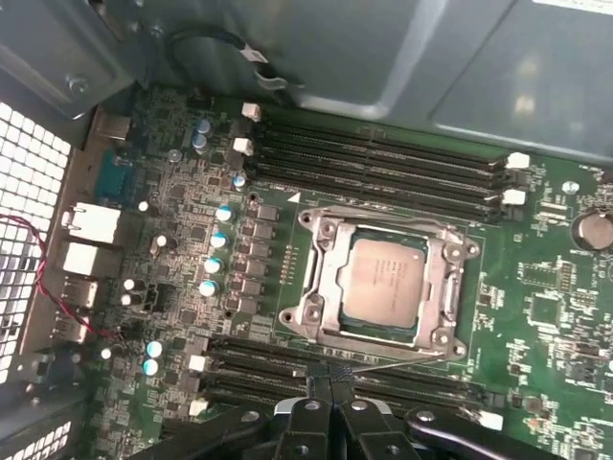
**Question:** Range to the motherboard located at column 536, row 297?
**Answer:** I'd estimate 0.21 m.

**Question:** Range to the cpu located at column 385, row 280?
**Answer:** I'd estimate 0.20 m.

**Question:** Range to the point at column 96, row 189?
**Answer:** I'd estimate 0.21 m.

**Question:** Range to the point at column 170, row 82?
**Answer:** I'd estimate 0.22 m.

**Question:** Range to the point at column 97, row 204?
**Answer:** I'd estimate 0.21 m.

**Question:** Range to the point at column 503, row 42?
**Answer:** I'd estimate 0.14 m.

